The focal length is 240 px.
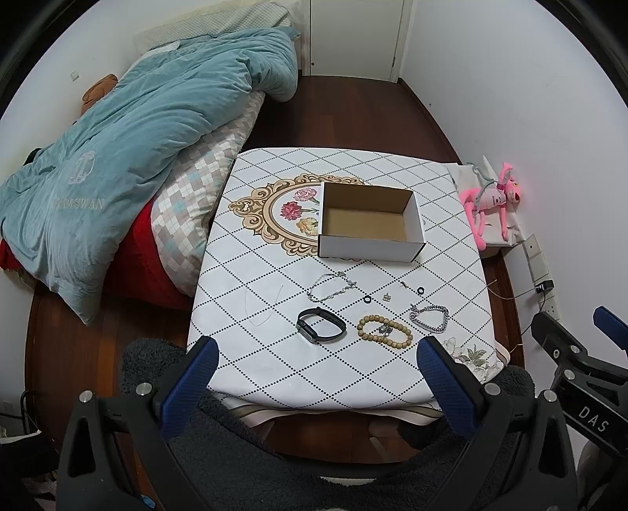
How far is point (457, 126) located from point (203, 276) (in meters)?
1.521

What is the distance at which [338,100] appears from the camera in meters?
1.535

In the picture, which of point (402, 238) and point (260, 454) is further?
point (402, 238)

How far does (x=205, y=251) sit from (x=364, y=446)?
0.754 meters

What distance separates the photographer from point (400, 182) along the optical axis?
0.526 meters

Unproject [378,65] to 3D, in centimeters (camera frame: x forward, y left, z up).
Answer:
(165.3, -59.8, 193.0)

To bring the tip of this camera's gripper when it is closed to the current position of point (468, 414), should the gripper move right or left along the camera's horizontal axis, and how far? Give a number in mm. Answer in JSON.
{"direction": "right", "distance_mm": 52}

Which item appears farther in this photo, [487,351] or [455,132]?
[455,132]

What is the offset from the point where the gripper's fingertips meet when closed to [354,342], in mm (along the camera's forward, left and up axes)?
(239, -61, -86)

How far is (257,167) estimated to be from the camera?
539 mm

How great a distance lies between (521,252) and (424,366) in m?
1.030

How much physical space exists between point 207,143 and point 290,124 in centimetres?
100.0

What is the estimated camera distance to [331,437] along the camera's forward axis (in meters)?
0.642

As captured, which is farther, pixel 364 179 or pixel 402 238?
pixel 364 179

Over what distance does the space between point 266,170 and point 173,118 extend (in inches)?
10.72

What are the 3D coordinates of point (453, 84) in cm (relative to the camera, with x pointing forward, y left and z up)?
(97.6, -84.5, 112.4)

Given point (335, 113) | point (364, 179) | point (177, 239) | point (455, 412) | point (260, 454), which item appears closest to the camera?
point (455, 412)

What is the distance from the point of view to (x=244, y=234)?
1.491ft

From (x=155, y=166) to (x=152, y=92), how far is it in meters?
0.677

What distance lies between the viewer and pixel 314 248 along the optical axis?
443mm

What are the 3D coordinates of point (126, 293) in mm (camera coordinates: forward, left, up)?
(569, 585, -80)

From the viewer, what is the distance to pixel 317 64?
1.691 metres

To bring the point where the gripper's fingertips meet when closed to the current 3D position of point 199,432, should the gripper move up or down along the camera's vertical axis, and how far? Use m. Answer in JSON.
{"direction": "down", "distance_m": 0.190}

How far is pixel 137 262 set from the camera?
456mm

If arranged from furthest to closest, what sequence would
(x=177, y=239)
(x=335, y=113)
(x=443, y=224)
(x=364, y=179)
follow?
1. (x=335, y=113)
2. (x=364, y=179)
3. (x=443, y=224)
4. (x=177, y=239)

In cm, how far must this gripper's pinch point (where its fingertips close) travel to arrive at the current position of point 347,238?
26.5

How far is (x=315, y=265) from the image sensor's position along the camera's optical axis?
0.429 meters
